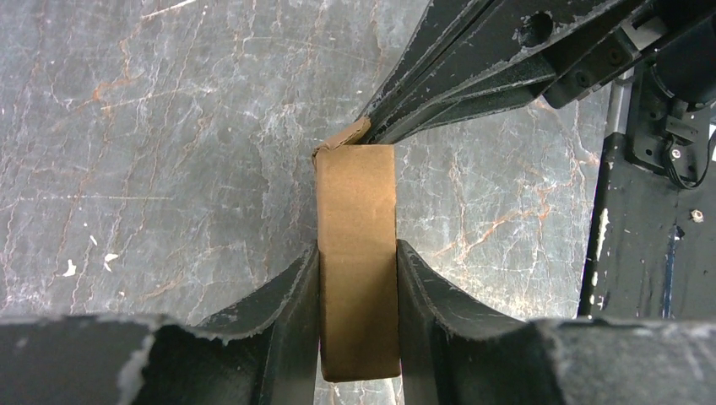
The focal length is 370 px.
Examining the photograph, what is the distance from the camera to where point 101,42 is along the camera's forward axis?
0.958 ft

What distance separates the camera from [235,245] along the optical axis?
0.849 ft

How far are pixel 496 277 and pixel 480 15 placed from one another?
0.701 ft

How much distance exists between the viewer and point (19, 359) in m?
0.03

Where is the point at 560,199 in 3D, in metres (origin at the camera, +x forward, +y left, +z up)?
(0.300, -0.162, 0.003)

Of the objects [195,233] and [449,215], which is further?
[449,215]

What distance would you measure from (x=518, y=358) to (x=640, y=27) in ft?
0.37

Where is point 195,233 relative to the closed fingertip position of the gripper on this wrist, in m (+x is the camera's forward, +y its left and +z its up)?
(0.109, 0.117, -0.003)

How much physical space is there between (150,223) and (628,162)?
1.286 feet

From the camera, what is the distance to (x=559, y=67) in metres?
0.13

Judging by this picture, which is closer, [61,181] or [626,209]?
[61,181]

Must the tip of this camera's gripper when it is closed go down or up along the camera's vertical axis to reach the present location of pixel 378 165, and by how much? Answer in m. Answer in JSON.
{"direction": "up", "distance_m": 0.032}

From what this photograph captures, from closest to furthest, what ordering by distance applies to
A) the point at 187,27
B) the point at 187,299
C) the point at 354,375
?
the point at 354,375 → the point at 187,299 → the point at 187,27

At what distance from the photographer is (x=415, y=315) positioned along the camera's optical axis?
0.323 ft

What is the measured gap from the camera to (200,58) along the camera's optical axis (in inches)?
11.75

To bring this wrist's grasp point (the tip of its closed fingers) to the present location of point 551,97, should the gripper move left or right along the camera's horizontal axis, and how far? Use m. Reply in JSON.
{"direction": "right", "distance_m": 0.079}

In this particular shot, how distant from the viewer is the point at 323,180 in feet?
0.42

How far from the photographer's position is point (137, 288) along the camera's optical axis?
0.24 meters

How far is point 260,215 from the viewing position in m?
0.27

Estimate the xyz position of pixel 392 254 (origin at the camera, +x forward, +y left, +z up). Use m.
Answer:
(0.128, -0.010, -0.018)

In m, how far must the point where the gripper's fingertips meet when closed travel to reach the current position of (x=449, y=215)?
0.15

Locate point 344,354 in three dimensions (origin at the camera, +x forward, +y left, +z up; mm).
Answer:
(125, 7, -52)

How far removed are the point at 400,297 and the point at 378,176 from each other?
0.04 m

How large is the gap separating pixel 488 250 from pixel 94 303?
0.28m

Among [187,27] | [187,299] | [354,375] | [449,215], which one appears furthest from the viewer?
[187,27]

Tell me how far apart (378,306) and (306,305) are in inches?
1.28

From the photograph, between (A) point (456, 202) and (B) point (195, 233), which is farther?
(A) point (456, 202)
